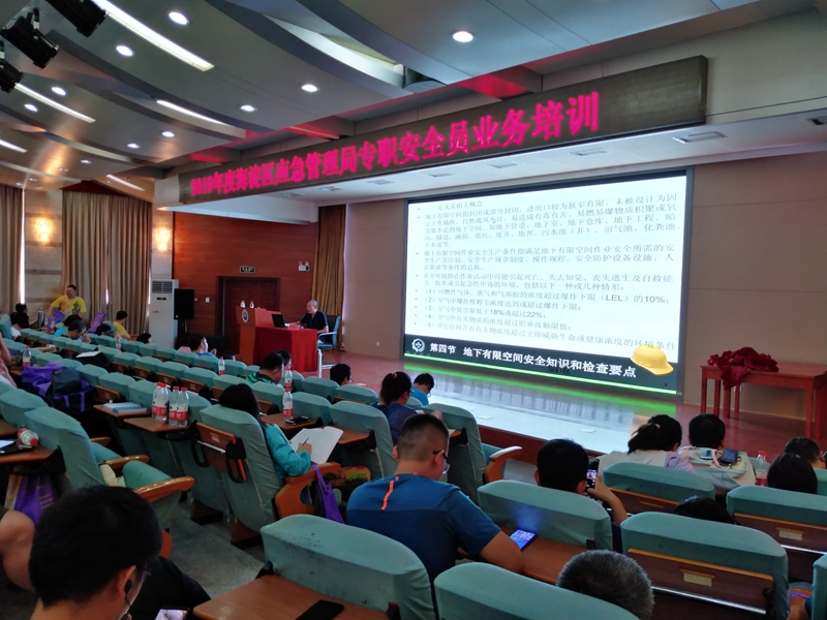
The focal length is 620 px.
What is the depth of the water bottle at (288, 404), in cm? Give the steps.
Edges: (286, 390), (287, 420)
Physical size across the view ≈ 21.9 cm
Size in pixels = sqrt((287 - 286)^2 + (420 - 390)^2) = 30 px
Depth = focal length * physical size / size in pixels = 620 * 21.9 / 30 = 452.6 cm
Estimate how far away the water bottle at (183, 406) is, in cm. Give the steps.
Edges: (184, 387), (182, 426)
Physical size across the view ≈ 24.0 cm
Size in pixels = sqrt((184 - 182)^2 + (426 - 387)^2) = 39 px
Depth = focal length * physical size / size in pixels = 620 * 24.0 / 39 = 381.5 cm
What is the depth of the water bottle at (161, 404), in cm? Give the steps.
Edges: (161, 382), (159, 421)
Physical size across the view ≈ 24.7 cm
Size in pixels = sqrt((161 - 159)^2 + (421 - 382)^2) = 39 px
Depth = focal length * physical size / size in pixels = 620 * 24.7 / 39 = 392.7 cm
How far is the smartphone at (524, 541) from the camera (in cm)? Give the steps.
Edges: (519, 548), (535, 533)
Physical size across the view ≈ 8.0 cm
Size in pixels = sqrt((535 - 519)^2 + (548 - 533)^2) = 22 px
Depth = focal length * physical size / size in pixels = 620 * 8.0 / 22 = 225.5 cm
